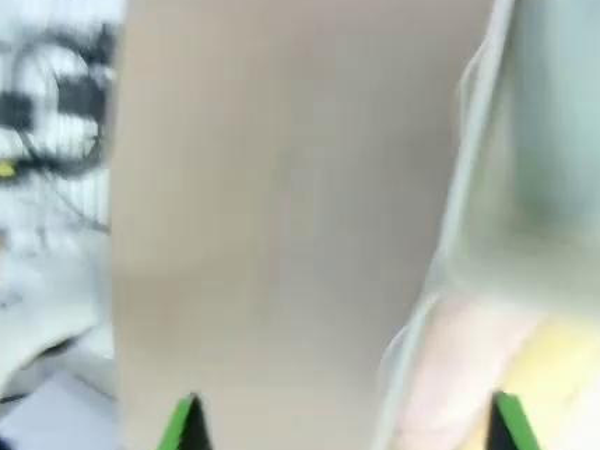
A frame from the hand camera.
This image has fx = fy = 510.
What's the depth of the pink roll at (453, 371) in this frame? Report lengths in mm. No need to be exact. 343
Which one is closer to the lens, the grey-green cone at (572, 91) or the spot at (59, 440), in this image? grey-green cone at (572, 91)
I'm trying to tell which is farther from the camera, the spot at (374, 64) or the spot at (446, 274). spot at (374, 64)
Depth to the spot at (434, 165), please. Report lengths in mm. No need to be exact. 398
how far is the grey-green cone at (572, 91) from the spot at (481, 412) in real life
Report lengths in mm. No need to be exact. 263
